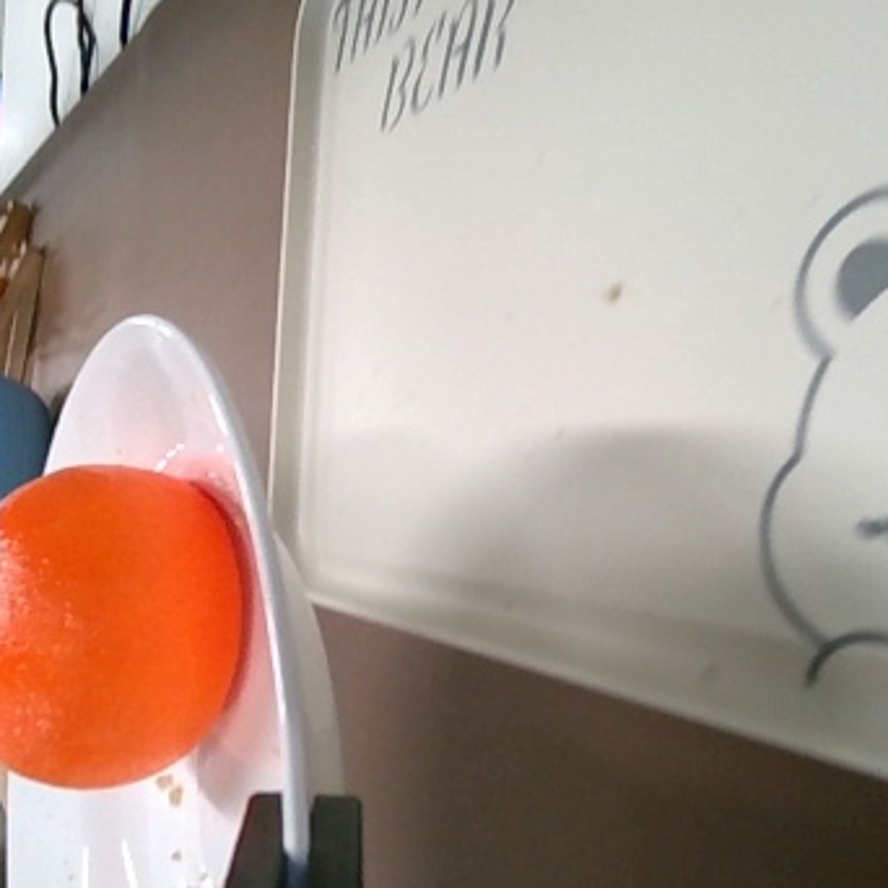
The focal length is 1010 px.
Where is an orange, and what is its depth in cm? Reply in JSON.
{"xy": [102, 650], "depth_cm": 19.0}
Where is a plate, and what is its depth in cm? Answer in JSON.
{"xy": [92, 852], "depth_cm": 28.8}
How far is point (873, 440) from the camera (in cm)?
19.2
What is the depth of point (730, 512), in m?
0.224
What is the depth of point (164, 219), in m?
0.631
